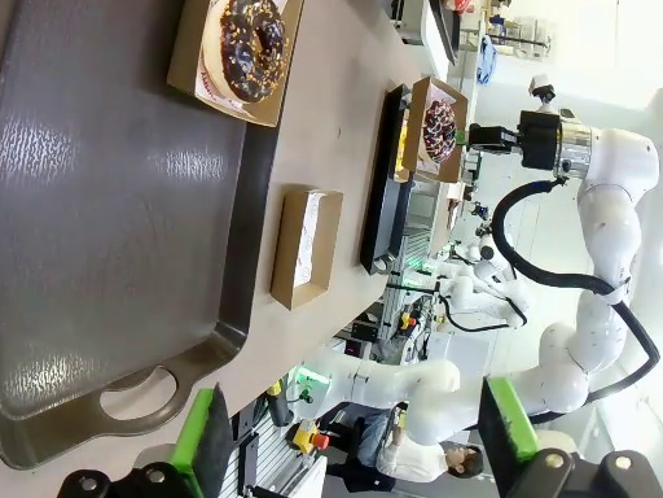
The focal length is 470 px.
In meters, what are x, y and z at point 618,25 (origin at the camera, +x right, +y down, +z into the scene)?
(2.814, -2.207, 3.650)

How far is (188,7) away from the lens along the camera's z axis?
0.937 feet

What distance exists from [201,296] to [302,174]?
0.222 metres

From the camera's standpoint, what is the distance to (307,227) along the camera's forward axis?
0.619 m

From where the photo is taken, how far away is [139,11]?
0.846ft

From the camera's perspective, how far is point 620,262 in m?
0.583

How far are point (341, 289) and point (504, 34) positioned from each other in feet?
15.238

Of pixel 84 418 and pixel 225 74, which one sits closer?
pixel 84 418

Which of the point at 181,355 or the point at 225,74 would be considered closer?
the point at 225,74

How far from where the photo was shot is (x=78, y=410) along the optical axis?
269 mm

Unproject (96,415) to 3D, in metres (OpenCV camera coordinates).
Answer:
(-0.160, 0.113, 0.277)

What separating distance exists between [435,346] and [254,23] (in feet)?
9.143

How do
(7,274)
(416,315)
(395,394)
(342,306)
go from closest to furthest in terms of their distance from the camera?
(7,274) < (342,306) < (395,394) < (416,315)

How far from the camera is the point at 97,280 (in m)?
0.281

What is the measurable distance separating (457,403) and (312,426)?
1.374 feet

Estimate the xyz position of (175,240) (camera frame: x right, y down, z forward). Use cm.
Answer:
(-12.2, -0.6, 35.4)

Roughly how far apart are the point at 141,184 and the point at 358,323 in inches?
98.67

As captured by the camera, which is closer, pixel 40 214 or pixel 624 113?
pixel 40 214

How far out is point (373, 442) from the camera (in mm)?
2922

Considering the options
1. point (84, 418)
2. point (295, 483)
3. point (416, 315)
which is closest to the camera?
point (84, 418)

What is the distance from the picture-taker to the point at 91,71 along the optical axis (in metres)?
0.237

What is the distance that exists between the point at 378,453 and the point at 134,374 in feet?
9.024

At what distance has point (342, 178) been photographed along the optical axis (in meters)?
0.715
